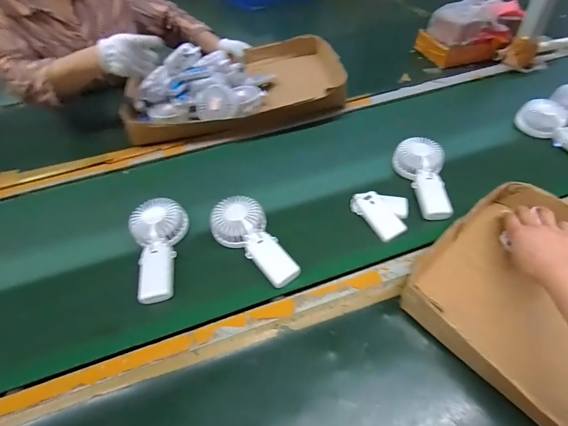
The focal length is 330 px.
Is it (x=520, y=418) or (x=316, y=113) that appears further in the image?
(x=316, y=113)

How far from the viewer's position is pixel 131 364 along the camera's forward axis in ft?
1.411

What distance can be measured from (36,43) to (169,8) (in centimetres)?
37.1

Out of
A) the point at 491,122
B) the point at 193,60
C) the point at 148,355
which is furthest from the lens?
the point at 193,60

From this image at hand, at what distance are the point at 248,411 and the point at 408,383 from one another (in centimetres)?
19.2

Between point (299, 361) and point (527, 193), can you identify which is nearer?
point (299, 361)

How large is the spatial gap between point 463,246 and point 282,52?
776mm

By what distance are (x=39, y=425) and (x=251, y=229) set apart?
0.339 meters

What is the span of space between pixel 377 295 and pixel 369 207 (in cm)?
15.7

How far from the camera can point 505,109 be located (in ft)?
2.462

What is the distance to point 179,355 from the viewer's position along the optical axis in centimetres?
43.2

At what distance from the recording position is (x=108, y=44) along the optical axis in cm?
70.8

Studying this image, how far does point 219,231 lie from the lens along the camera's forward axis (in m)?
0.533

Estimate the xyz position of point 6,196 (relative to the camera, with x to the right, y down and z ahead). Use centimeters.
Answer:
(-55.9, -3.3, 69.3)

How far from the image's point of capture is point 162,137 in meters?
0.745

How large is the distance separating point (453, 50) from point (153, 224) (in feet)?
2.868

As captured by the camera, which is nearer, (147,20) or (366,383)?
(366,383)

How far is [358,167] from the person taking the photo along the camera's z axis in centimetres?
72.2

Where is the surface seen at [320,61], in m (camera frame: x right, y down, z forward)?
(0.104, -0.431, 0.919)

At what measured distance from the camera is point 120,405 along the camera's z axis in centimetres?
38.1

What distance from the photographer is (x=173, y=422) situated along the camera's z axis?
0.383 metres

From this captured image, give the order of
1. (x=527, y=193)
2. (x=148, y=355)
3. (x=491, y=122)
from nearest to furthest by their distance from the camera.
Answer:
(x=148, y=355) < (x=527, y=193) < (x=491, y=122)

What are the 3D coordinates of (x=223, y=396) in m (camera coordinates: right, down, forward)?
(-0.072, 0.222, 0.396)
